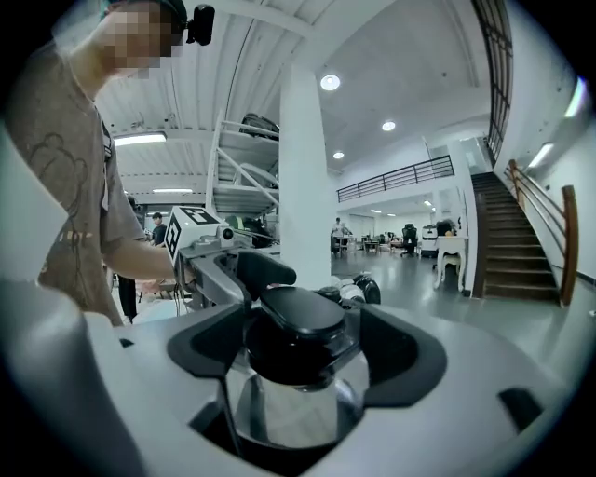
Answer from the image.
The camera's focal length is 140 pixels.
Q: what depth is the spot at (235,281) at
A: 136 millimetres
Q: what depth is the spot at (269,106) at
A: 1288 millimetres
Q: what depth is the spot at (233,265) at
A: 199 millimetres
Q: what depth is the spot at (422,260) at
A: 3257 millimetres
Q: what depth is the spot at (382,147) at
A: 5304 millimetres
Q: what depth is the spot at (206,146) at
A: 2248 millimetres
